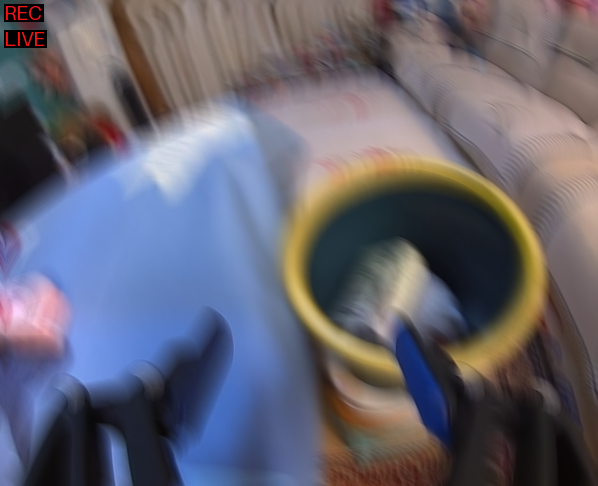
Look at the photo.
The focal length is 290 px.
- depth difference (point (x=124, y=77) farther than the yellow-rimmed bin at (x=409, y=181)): 145 cm
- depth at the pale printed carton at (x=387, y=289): 31 cm
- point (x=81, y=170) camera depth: 164 cm
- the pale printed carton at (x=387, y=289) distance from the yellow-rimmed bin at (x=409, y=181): 13 cm
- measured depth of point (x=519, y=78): 103 cm
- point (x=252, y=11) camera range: 198 cm
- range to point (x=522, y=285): 19 cm
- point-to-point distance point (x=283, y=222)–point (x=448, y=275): 23 cm
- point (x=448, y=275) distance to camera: 35 cm
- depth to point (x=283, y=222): 29 cm
